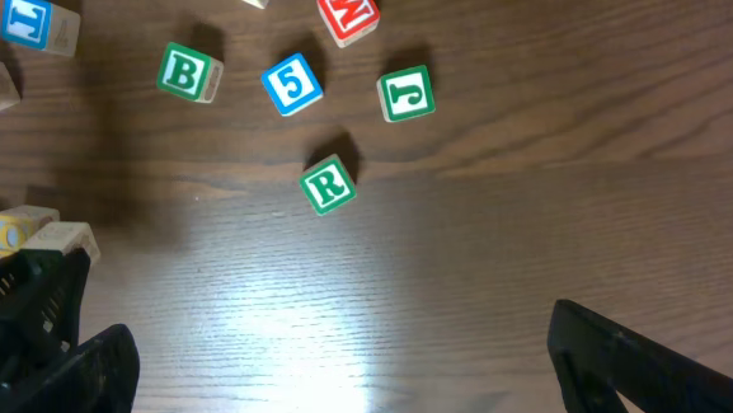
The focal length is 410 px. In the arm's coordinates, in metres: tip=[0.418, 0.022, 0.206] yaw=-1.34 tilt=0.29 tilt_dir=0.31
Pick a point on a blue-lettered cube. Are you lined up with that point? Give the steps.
Blue-lettered cube: pixel (289, 79)
Where the gripper would land: (336, 210)
Error right in the image ≈ -0.032 m
Error up in the image ≈ 0.084 m
Image right, in the arm's axes = (cos(yaw), sin(yaw)) = (cos(-1.34), sin(-1.34)) = (0.229, -0.973)
Image up, in the arm's axes = (-sin(yaw), cos(yaw)) = (0.973, 0.229)
Move = error right * image right + error up * image up = -0.032 * (0.229, -0.973) + 0.084 * (0.973, 0.229) = (0.074, 0.050) m
Goal = tip + move = (0.418, 0.022) + (0.074, 0.050) = (0.492, 0.072) m
Length of the move = sqrt(0.074^2 + 0.050^2) = 0.089 m
Lined up (within 0.02 m)? 0.089 >= 0.02, so no
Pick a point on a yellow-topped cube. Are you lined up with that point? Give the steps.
Yellow-topped cube: pixel (18, 223)
Where the gripper would land: (336, 210)
Error right in the image ≈ -0.224 m
Error up in the image ≈ -0.012 m
Image right, in the arm's axes = (cos(yaw), sin(yaw)) = (cos(-1.34), sin(-1.34)) = (0.229, -0.973)
Image up, in the arm's axes = (-sin(yaw), cos(yaw)) = (0.973, 0.229)
Move = error right * image right + error up * image up = -0.224 * (0.229, -0.973) + (-0.012) * (0.973, 0.229) = (-0.063, 0.215) m
Goal = tip + move = (0.418, 0.022) + (-0.063, 0.215) = (0.355, 0.237) m
Length of the move = sqrt((-0.063)^2 + 0.215^2) = 0.224 m
Lined up (within 0.02 m)? 0.224 >= 0.02, so no
